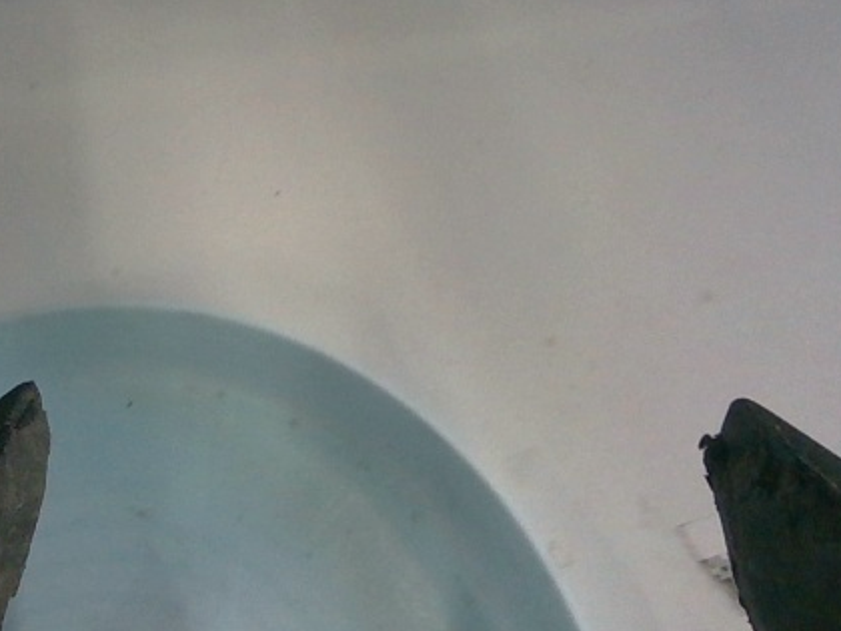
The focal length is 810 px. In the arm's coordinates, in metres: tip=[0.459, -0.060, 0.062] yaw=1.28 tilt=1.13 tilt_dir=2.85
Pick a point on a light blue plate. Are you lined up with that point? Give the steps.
Light blue plate: pixel (253, 499)
Spot straight below the gripper: (352, 544)
Gap right in the picture ~ -0.020 m
Gap up in the picture ~ 0.009 m
Picture right, in the arm's axes = (cos(yaw), sin(yaw)) = (cos(1.28), sin(1.28)) = (0.287, 0.958)
Picture up, in the arm's axes = (-sin(yaw), cos(yaw)) = (-0.958, 0.287)
Move = gap right * picture right + gap up * picture up = -0.020 * (0.287, 0.958) + 0.009 * (-0.958, 0.287) = (-0.014, -0.017) m
Goal = tip + move = (0.459, -0.060) + (-0.014, -0.017) = (0.445, -0.077) m
Distance to move = sqrt((-0.014)**2 + (-0.017)**2) = 0.022 m
Lined up (within 0.02 m)? 0.022 >= 0.02, so no
